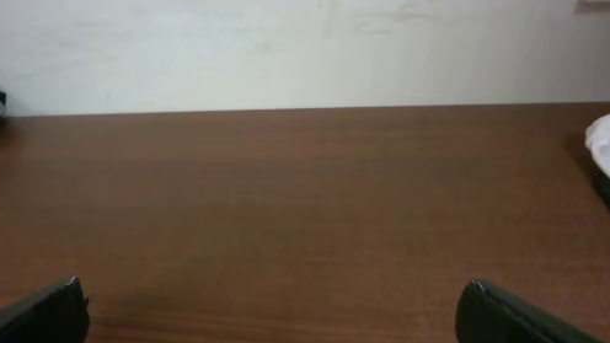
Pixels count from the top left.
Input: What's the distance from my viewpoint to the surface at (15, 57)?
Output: about 0.600 m
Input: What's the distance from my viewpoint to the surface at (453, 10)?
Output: about 0.564 m
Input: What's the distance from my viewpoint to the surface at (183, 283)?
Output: about 0.331 m
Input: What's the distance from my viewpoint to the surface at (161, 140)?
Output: about 0.558 m
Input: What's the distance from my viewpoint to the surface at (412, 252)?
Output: about 0.358 m
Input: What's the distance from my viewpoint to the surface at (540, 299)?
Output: about 0.314 m
